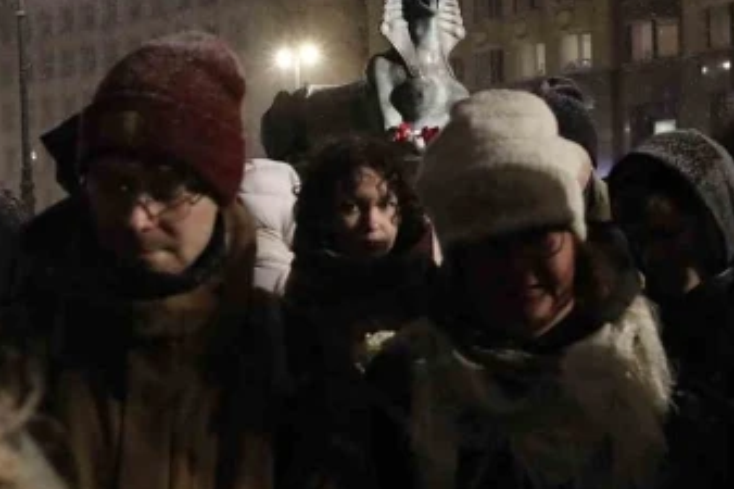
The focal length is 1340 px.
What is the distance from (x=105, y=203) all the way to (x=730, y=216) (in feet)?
7.34

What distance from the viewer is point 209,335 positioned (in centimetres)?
277

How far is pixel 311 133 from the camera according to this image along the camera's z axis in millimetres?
7561

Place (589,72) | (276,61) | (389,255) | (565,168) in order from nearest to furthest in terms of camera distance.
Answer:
(565,168)
(389,255)
(589,72)
(276,61)

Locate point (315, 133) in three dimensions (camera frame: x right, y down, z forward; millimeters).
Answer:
(-289, -627, 7546)

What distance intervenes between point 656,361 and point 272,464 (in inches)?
36.2

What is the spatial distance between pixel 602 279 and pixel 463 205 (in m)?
0.37

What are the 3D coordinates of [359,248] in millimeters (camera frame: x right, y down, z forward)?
(-26, 14, 4558)

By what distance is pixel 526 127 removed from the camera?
3.32 m

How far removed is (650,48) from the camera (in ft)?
155

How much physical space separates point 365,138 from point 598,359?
81.8 inches

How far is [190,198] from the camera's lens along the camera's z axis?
294cm

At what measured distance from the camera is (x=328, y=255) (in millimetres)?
4558

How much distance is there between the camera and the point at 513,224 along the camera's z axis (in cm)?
308

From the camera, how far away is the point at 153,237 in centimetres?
290

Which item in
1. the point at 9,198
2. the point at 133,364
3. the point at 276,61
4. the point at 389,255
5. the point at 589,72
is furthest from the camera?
the point at 276,61

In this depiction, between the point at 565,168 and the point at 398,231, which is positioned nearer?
the point at 565,168

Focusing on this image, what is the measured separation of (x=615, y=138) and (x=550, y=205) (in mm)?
46172

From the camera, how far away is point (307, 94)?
25.3 feet

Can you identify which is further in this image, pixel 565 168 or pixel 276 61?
pixel 276 61

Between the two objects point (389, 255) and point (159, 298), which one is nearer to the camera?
point (159, 298)

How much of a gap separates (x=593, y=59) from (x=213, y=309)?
48.2 metres

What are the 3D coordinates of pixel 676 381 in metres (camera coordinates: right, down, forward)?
(0.72, 0.32, 3.13)
